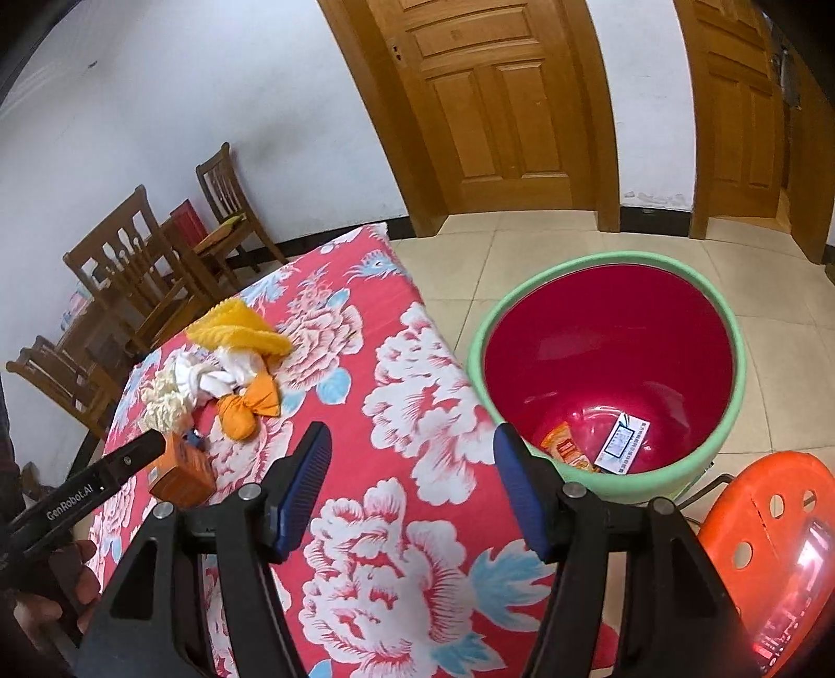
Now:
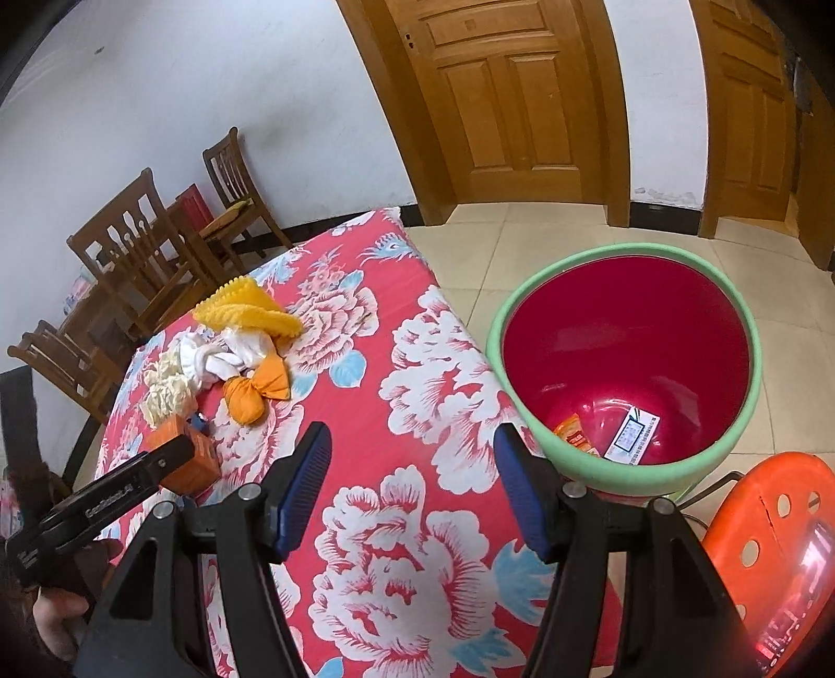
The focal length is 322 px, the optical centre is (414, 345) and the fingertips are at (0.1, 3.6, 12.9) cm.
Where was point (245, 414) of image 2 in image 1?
[238, 430]
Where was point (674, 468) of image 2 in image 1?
[665, 472]
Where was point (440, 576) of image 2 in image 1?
[420, 583]
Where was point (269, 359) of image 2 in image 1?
[260, 377]
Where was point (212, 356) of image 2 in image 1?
[205, 375]
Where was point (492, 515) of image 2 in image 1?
[469, 525]
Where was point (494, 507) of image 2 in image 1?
[472, 517]
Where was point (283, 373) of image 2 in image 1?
[273, 391]
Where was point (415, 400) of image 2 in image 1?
[396, 415]
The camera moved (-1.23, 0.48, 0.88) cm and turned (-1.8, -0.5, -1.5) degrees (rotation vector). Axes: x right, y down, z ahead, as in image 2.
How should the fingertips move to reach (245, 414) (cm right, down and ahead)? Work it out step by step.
Same point in image 1: (238, 430)
Lens distortion: too large to triangulate
Depth by eye ≈ 23.0 cm
Right of the camera ≈ -13.7 cm
Down from the camera ≈ 5.6 cm
Offset = (right, down, depth) - fingertips = (-13.7, 5.6, 23.0) - (0.1, 3.6, 12.9) = (-13.8, 2.0, 10.1) cm
Between the fingers? no
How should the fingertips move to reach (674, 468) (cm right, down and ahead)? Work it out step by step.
Same point in image 1: (665, 472)
Lens distortion: too large to triangulate
Depth by eye ≈ 13.6 cm
Right of the camera ≈ 15.7 cm
Down from the camera ≈ 7.5 cm
Offset = (right, down, depth) - fingertips = (15.7, 7.5, 13.6) - (0.1, 3.6, 12.9) = (15.6, 3.9, 0.7) cm
Between the fingers? no
